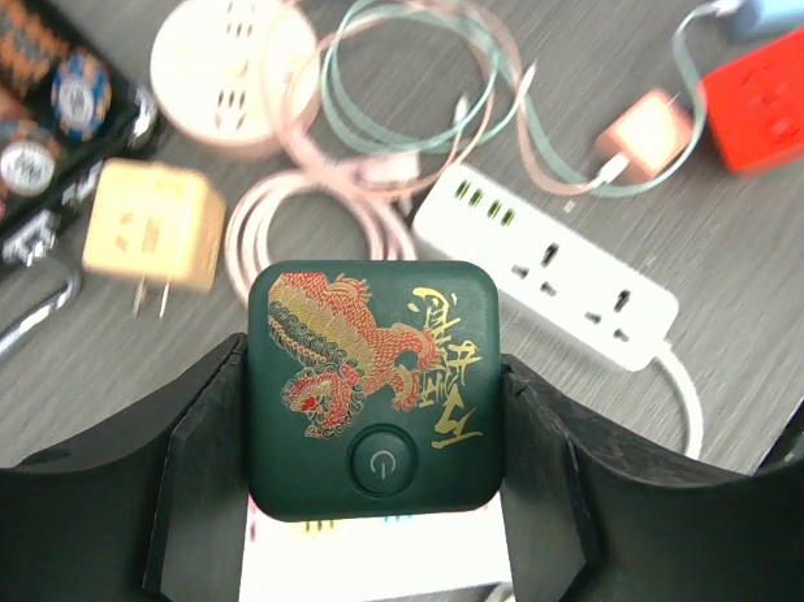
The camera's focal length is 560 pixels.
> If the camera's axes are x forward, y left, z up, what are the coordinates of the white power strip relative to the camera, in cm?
(32.6, -5.0, 3.8)
